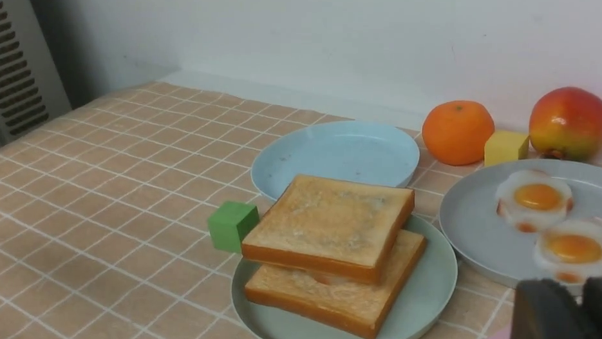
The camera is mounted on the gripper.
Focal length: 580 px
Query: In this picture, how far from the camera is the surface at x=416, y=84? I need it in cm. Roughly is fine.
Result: The camera is 73 cm from the surface at x=416, y=84.
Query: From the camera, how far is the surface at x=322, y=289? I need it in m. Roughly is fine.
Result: 0.46 m.
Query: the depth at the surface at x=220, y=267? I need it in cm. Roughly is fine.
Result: It's 54 cm away.
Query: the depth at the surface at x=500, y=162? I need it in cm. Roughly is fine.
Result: That's 59 cm.
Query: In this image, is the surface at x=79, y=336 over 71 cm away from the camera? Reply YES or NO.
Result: NO.
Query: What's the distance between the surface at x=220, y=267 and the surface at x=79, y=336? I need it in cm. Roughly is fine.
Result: The distance is about 13 cm.
